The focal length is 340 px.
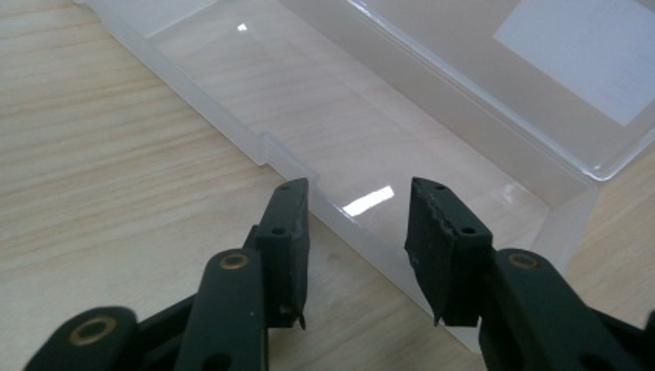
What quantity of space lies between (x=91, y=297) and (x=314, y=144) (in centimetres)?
8.6

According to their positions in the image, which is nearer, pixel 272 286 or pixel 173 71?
pixel 272 286

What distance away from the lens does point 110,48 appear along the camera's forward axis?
0.438 feet

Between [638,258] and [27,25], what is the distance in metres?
0.259

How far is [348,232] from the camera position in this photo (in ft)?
0.381

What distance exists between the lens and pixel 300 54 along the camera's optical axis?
0.488 ft

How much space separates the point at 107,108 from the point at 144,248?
56 mm

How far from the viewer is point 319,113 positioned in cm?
13.7

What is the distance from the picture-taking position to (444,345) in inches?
4.16

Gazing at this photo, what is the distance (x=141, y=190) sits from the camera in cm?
11.1

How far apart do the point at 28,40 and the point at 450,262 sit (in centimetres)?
16.9

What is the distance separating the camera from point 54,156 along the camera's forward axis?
0.111 m

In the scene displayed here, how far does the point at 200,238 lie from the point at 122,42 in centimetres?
9.1

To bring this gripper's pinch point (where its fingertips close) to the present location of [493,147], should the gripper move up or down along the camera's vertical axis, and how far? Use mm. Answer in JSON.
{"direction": "up", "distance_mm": 23}

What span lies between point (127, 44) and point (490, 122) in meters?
0.156

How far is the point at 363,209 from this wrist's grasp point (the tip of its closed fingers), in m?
0.010

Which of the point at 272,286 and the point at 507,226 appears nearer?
the point at 272,286

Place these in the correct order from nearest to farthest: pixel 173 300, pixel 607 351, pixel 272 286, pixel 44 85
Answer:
pixel 607 351
pixel 272 286
pixel 173 300
pixel 44 85

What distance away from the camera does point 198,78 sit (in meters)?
0.134

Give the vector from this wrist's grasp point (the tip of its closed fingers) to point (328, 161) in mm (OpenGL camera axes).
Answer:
(-10, 16, -15)

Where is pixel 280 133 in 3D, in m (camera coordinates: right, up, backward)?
(-0.018, 0.020, -0.129)

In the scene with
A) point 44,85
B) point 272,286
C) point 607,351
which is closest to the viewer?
point 607,351

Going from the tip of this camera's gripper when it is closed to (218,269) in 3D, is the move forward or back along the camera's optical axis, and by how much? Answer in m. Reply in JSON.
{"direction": "back", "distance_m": 0.048}

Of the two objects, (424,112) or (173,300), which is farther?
(424,112)

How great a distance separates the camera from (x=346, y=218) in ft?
0.388

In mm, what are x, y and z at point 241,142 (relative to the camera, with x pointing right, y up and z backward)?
(-31, 16, -125)

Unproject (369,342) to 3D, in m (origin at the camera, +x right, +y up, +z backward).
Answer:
(0.014, -0.048, -0.103)
